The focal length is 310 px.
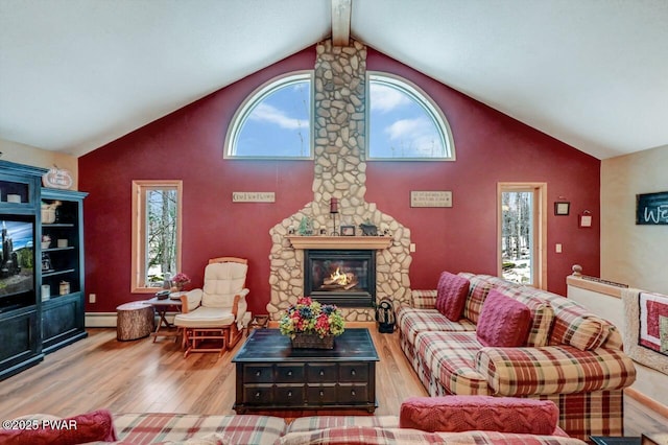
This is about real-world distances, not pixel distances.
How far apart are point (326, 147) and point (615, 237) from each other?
439 centimetres

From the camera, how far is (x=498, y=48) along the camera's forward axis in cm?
337

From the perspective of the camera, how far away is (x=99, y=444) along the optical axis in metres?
0.91

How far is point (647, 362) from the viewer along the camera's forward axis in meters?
2.45

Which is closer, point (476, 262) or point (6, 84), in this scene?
point (6, 84)

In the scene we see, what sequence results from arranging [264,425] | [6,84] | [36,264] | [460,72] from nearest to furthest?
[264,425], [6,84], [36,264], [460,72]

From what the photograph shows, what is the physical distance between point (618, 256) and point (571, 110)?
7.35 feet

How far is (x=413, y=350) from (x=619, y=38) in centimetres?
340

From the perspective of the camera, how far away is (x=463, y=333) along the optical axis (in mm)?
2963

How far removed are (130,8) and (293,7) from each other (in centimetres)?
168

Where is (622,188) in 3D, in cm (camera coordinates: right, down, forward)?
(407, -48, 432)

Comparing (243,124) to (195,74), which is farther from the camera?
(243,124)

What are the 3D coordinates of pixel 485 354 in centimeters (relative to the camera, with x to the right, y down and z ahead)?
(105, 92, 212)

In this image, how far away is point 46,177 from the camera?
3.75 meters

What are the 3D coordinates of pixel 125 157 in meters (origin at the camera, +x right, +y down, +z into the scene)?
(-3.09, -0.97, 4.54)

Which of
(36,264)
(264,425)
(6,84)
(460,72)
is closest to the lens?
(264,425)

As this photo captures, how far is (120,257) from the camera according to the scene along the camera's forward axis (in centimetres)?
454

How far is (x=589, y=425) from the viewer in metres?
2.03

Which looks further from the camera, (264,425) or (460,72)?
(460,72)

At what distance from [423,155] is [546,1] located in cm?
228

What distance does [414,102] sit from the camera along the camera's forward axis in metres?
4.82

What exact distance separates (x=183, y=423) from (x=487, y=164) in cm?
477

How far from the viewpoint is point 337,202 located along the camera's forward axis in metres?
4.55
